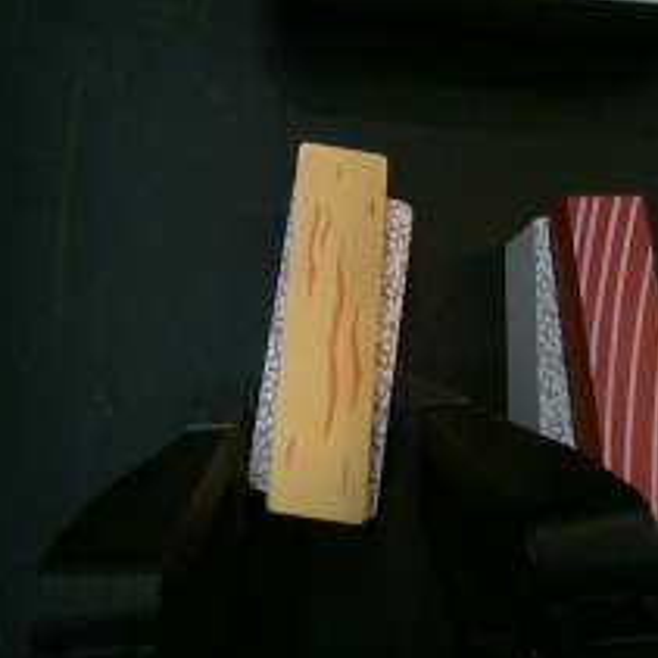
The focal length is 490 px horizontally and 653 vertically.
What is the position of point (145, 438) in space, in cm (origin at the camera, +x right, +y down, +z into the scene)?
(-5.5, 2.5, 14.5)

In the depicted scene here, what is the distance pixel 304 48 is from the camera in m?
0.165

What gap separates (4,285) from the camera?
0.147 m

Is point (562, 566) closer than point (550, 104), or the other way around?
point (562, 566)

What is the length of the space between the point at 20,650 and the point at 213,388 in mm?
78

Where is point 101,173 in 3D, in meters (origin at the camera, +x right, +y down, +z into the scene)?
(-0.073, -0.038, 0.154)

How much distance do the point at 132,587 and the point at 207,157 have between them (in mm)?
113

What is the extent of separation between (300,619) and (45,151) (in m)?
0.136

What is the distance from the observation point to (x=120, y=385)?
0.479ft

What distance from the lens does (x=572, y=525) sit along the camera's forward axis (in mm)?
73

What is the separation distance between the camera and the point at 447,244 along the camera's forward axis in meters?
0.161

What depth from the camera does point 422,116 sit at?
16.6cm

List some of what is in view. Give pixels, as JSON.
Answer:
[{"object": "egg sushi", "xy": [335, 332]}]

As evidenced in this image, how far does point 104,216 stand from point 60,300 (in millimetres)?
24

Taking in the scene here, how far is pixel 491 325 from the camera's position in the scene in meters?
0.158

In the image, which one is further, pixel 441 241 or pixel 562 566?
pixel 441 241

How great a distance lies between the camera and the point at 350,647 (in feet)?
0.466
